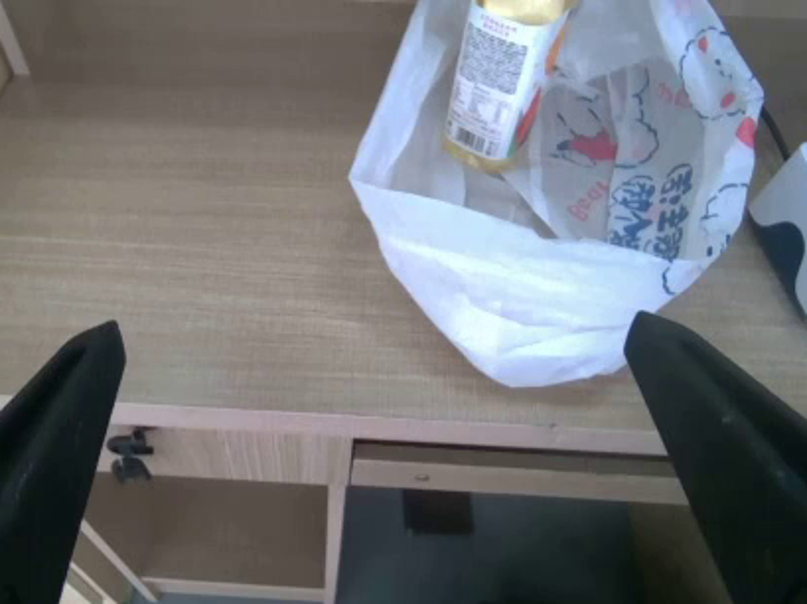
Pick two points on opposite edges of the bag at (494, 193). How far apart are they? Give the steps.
True span ~ 23.2 cm
Edges: (356, 193), (746, 193)
Span in pixels = 746 - 356 = 390 px
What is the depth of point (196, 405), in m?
0.391
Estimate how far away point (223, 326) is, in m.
0.424
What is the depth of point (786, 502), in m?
0.084
